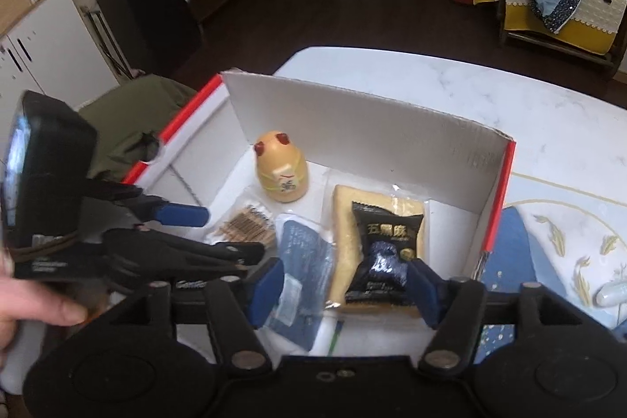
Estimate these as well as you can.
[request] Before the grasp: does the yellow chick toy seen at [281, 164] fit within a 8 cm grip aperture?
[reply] Yes
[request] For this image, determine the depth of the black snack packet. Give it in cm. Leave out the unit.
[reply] 23.4
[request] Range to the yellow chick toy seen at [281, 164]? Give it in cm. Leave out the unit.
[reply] 28.8
